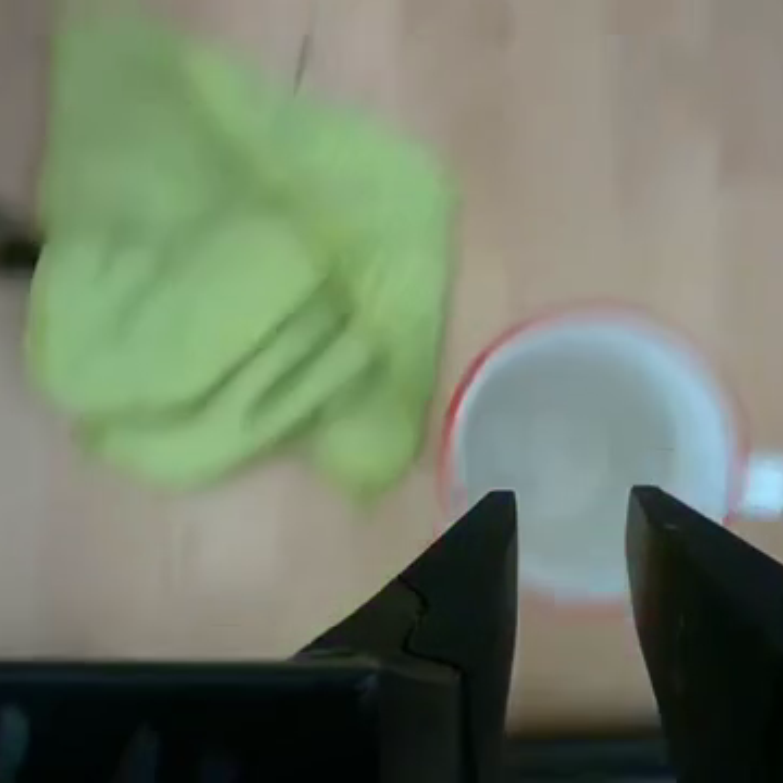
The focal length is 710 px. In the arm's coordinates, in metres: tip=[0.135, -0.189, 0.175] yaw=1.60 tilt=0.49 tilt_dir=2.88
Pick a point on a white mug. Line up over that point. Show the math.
White mug: pixel (588, 414)
Going straight down, the gripper lands at: (450, 499)
Error right in the image ≈ 0.032 m
Error up in the image ≈ 0.026 m
Image right, in the arm's axes = (cos(yaw), sin(yaw)) = (cos(1.60), sin(1.60)) = (-0.029, 1.000)
Image up, in the arm's axes = (-sin(yaw), cos(yaw)) = (-1.000, -0.029)
Move = error right × image right + error up × image up = 0.032 × (-0.029, 1.000) + 0.026 × (-1.000, -0.029) = (-0.027, 0.031) m
Target = tip + move = (0.135, -0.189) + (-0.027, 0.031) = (0.108, -0.158) m
Distance to move = √((-0.027)² + 0.031²) = 0.041 m
Lined up already (within 0.02 m)? 0.041 ≥ 0.02, so no
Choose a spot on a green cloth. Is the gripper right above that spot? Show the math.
Green cloth: pixel (246, 268)
Going straight down, the gripper lands at: (450, 499)
Error right in the image ≈ -0.080 m
Error up in the image ≈ 0.085 m
Image right, in the arm's axes = (cos(yaw), sin(yaw)) = (cos(1.60), sin(1.60)) = (-0.029, 1.000)
Image up, in the arm's axes = (-sin(yaw), cos(yaw)) = (-1.000, -0.029)
Move = error right × image right + error up × image up = -0.080 × (-0.029, 1.000) + 0.085 × (-1.000, -0.029) = (-0.083, -0.082) m
Target = tip + move = (0.135, -0.189) + (-0.083, -0.082) = (0.052, -0.271) m
Distance to move = √((-0.083)² + (-0.082)²) = 0.117 m
Lined up (within 0.02 m)? 0.117 ≥ 0.02, so no
